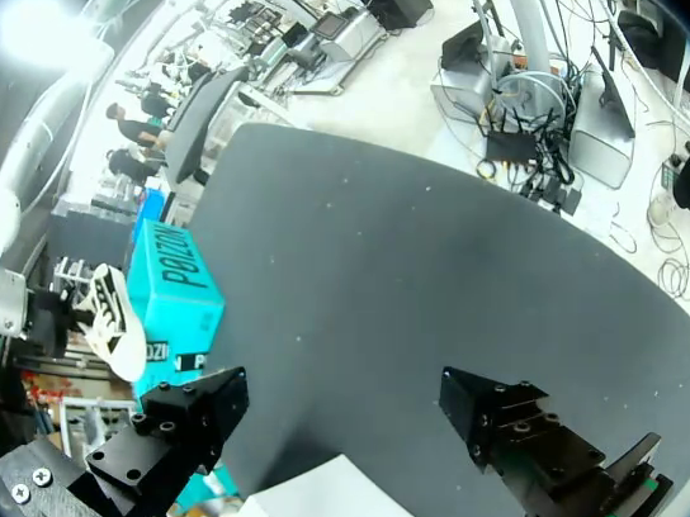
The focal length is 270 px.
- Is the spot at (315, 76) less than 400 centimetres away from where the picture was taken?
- yes
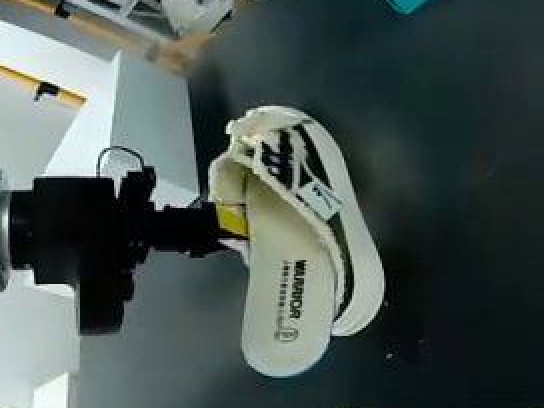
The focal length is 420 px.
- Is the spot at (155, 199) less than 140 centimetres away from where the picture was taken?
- yes
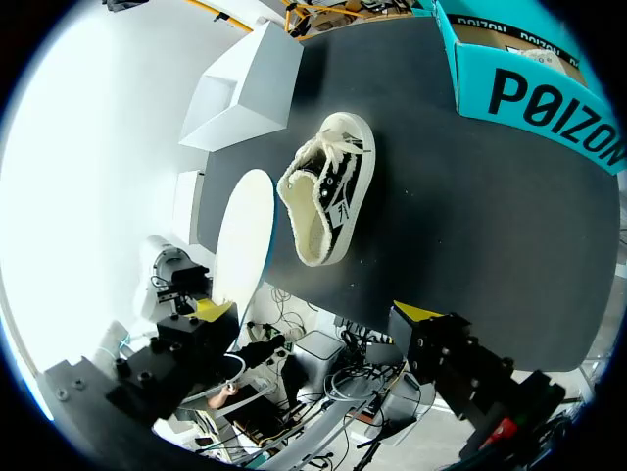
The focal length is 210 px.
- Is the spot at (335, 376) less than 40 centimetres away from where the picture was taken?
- no
